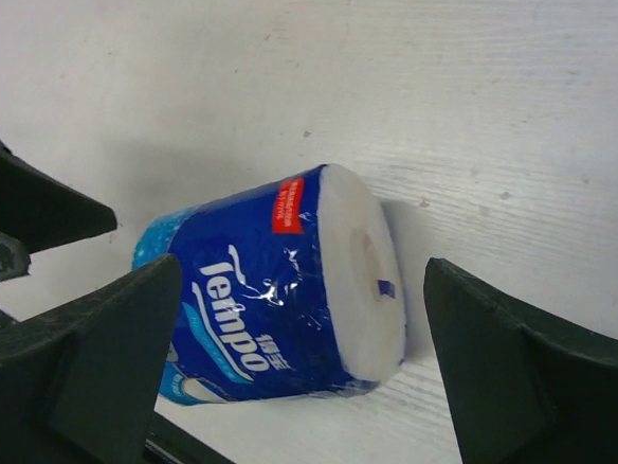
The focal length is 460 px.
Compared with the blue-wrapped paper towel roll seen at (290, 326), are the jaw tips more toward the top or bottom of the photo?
Top.

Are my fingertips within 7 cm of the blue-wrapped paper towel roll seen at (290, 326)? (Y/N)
Y.

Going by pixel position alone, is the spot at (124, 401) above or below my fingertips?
Below.

